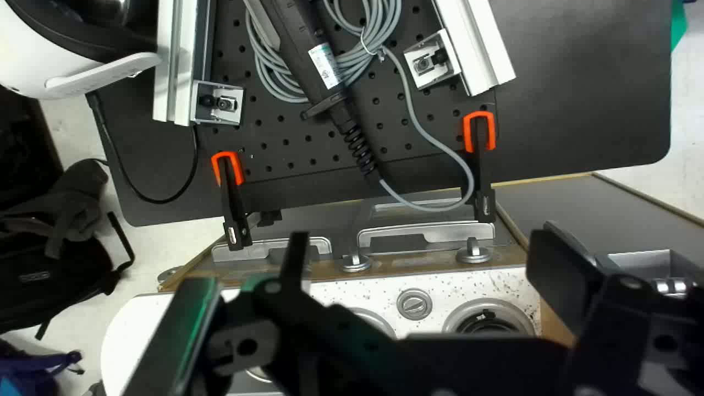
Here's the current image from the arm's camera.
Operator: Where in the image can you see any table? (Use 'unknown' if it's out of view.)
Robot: (583, 82)
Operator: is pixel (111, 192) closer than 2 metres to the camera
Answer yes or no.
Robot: yes
